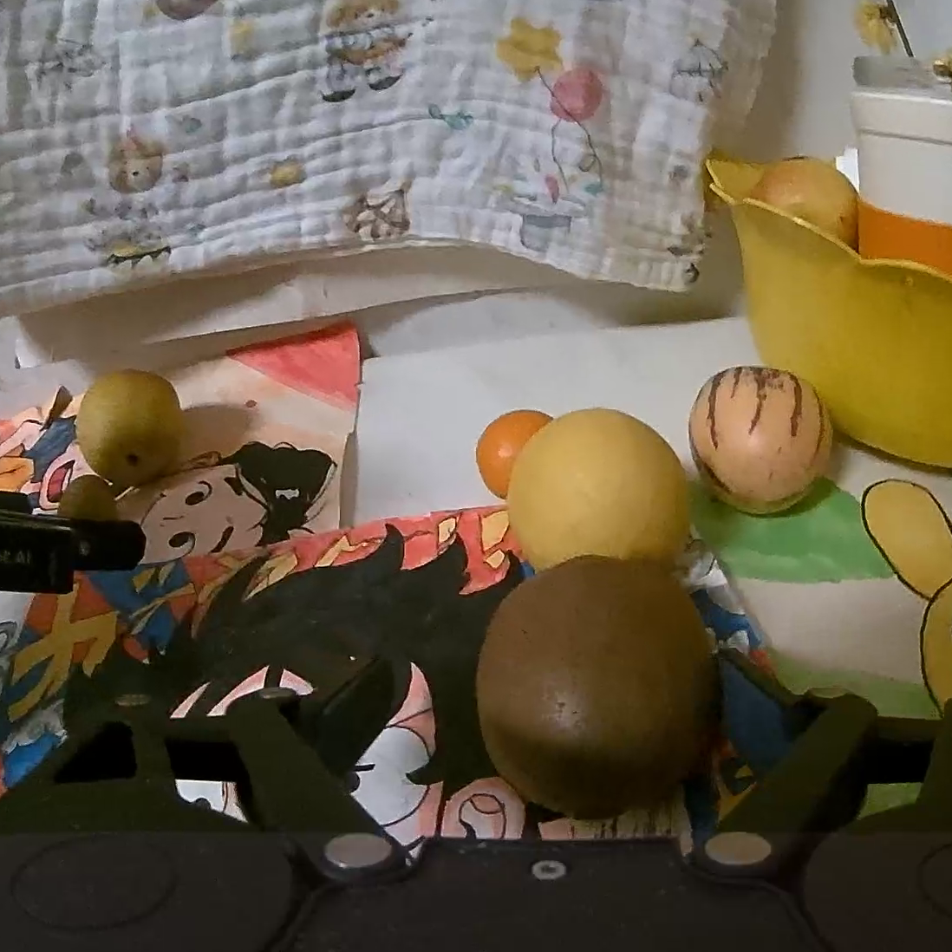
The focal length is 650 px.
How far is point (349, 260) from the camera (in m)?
0.30
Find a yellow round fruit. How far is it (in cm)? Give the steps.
Location: (599, 487)
Edges: (507, 491), (688, 482)
Apparent size = sqrt((688 - 507)**2 + (491 - 482)**2) = 181 px
Physical size ~ 5.3 cm
Depth = focal length * physical size / apparent size = 650 * 5.3 / 181 = 19.0 cm
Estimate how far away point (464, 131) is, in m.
0.26
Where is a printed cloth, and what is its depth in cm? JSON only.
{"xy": [300, 101], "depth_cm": 24.0}
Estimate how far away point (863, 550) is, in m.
0.22
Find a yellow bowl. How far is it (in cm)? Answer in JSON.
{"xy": [916, 361], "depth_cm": 19.9}
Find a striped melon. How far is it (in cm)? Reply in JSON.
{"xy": [759, 440], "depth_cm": 20.8}
